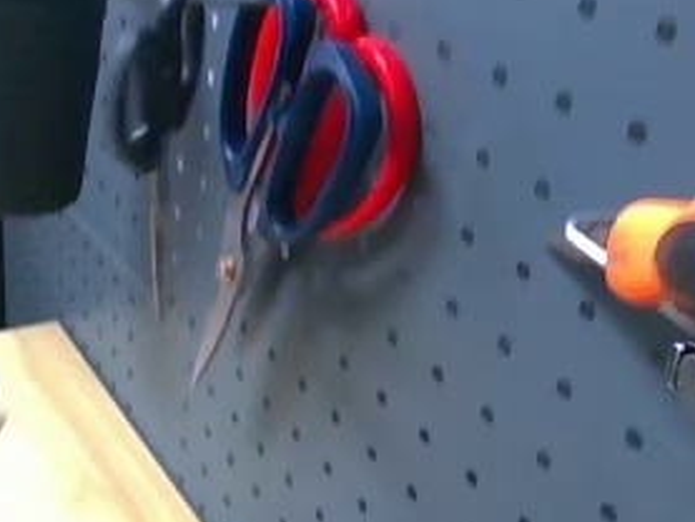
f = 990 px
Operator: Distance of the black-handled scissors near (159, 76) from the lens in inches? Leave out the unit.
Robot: 15.9
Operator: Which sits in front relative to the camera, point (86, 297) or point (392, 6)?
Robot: point (392, 6)
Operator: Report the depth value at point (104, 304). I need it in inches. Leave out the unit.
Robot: 23.1
